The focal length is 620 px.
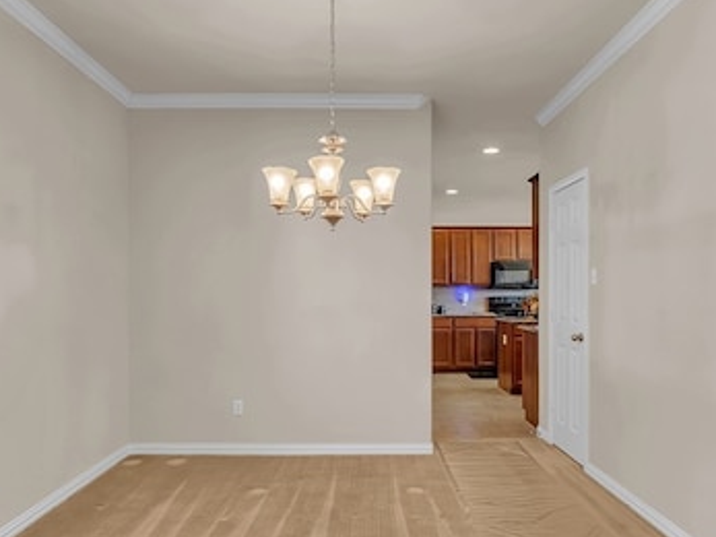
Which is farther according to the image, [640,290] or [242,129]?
[242,129]

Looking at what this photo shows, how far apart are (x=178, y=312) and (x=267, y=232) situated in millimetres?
884

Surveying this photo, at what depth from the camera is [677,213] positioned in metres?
2.97

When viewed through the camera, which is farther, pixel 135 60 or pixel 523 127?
pixel 523 127

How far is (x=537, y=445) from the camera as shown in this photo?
4712 mm

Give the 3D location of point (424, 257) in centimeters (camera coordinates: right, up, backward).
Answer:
(48, 8, -452)

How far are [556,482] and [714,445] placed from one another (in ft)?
4.49

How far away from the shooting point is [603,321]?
3.81 meters

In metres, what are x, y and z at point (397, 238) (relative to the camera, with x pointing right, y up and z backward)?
(0.28, 0.21, -4.53)

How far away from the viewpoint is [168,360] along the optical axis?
4514 millimetres

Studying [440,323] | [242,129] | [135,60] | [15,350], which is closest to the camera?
[15,350]

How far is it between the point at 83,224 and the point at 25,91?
2.98 feet

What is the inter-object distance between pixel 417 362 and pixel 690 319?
204 centimetres

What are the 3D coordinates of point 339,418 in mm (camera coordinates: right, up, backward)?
(-140, -1103, -4468)

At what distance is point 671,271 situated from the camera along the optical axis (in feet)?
9.87

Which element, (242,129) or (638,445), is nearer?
(638,445)

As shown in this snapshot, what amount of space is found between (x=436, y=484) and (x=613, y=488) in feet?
3.40

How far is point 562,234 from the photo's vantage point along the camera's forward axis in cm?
462

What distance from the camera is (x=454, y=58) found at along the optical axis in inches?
150

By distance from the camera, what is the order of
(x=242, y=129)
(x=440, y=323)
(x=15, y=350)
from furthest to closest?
(x=440, y=323), (x=242, y=129), (x=15, y=350)

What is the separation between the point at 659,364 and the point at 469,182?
4989 mm

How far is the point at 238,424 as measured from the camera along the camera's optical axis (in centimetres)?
448

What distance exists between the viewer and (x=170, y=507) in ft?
11.1
